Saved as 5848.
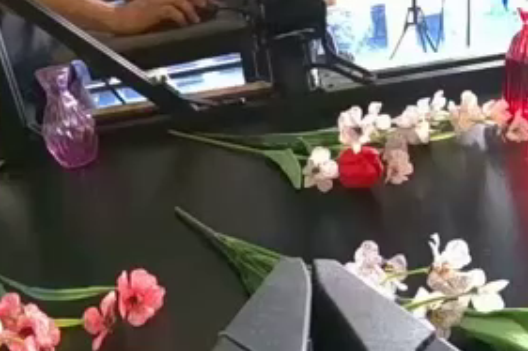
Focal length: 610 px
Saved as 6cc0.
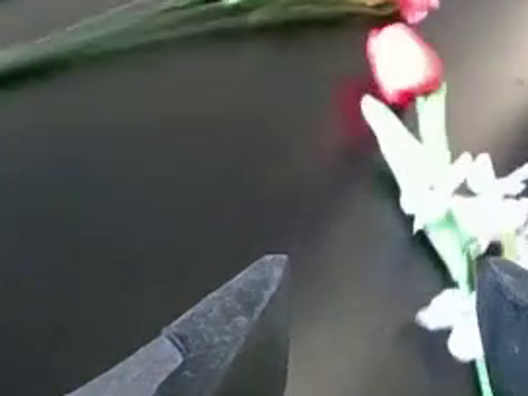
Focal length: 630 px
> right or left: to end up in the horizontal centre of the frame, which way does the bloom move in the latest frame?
left
